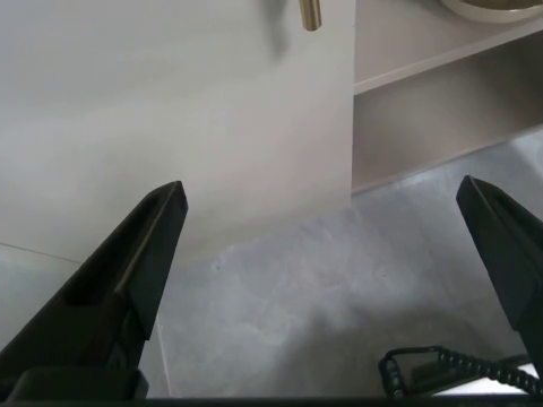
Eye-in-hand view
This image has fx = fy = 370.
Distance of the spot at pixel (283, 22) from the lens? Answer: 24.5 cm
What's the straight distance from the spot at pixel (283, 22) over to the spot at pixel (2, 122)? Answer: 19.4 cm
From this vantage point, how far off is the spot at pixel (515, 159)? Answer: 70.7 cm
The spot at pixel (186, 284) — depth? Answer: 72.3 cm
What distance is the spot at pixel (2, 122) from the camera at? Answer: 25.2 cm
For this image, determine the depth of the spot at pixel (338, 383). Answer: 62.9 cm
